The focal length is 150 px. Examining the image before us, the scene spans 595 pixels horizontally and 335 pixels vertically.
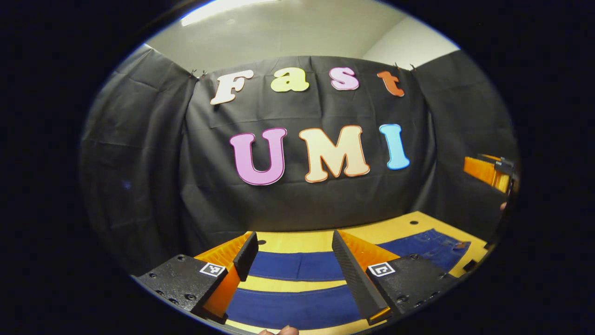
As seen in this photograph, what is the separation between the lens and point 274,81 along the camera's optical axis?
0.784 metres

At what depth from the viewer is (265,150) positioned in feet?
2.478

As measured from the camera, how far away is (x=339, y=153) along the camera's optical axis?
0.754 meters

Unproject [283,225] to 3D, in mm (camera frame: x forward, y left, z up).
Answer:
(806, 78, -365)

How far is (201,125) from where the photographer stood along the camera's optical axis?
2.491 ft

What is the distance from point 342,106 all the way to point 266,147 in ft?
1.692

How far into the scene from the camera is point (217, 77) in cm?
78.8

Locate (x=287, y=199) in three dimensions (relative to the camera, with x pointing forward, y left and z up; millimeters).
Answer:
(763, 51, -172)

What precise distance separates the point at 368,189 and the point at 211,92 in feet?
4.095

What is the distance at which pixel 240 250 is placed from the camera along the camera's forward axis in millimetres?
97

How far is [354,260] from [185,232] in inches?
43.60

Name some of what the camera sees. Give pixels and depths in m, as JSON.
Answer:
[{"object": "wooden counter", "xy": [298, 242], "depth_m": 0.693}, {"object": "jeans", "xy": [298, 265], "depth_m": 0.480}]

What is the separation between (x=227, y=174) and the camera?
761mm

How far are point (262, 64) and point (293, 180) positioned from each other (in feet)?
3.155

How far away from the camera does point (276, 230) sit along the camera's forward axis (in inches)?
32.32
